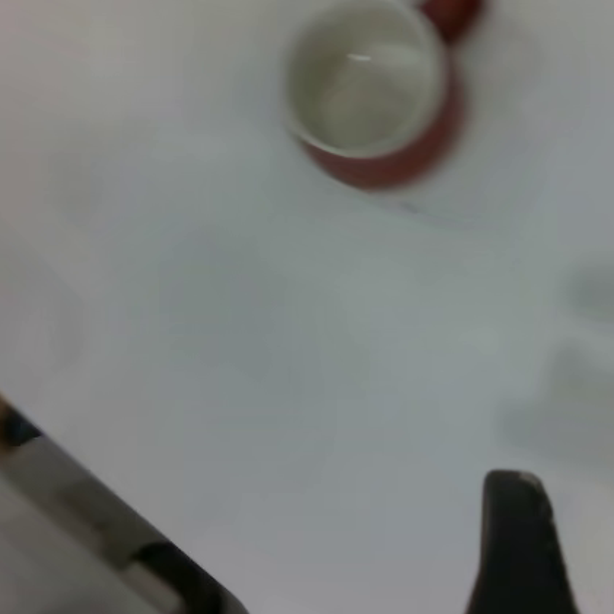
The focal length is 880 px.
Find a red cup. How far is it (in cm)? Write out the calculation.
Position in the image: (375, 101)
Edge pixels: (289, 57), (460, 87)
Size in pixels = √((460 − 289)² + (87 − 57)²) = 174 px
Actual size ≈ 9.0 cm
Distance = focal length × actual size ÷ size in pixels = 880 × 9.0 ÷ 174 = 45.5 cm
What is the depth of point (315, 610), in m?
0.515
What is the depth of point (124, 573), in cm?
80.6
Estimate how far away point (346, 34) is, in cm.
43.4
